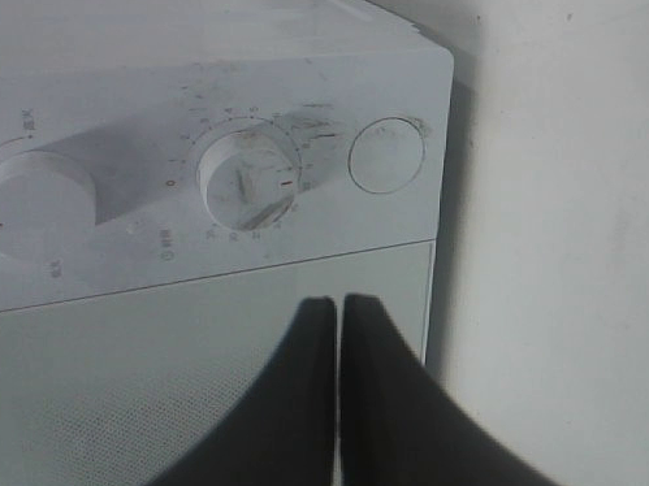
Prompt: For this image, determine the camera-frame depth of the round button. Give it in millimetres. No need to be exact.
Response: roughly 280 mm

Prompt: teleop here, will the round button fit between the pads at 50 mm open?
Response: yes

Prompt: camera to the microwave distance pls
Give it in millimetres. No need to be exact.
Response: roughly 306 mm

